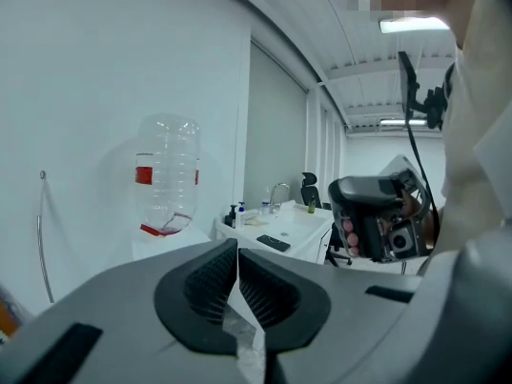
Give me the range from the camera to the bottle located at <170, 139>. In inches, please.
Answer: approximately 18.3 in
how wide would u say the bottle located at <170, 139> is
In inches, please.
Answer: approximately 8.6 in
